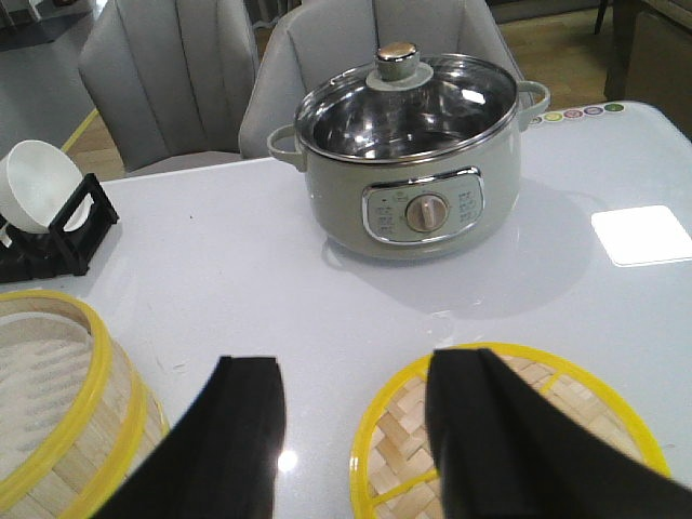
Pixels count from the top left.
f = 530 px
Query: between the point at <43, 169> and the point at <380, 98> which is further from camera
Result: The point at <43, 169>
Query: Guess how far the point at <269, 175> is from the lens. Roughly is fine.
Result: 78 centimetres
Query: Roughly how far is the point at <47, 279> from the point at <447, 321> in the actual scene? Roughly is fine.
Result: 50 centimetres
